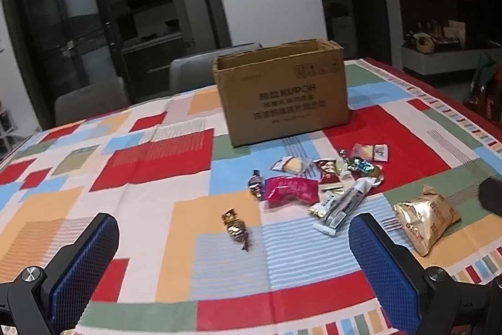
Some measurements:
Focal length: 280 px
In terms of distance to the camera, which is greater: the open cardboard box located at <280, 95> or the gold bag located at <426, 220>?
The open cardboard box
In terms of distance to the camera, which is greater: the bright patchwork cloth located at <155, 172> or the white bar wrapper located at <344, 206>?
The bright patchwork cloth
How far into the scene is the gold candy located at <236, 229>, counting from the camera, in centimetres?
32.6 cm
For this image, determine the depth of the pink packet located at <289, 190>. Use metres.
0.354 m
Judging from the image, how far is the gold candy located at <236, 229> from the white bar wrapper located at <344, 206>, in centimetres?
13.5 cm
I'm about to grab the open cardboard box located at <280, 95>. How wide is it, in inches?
9.0 in
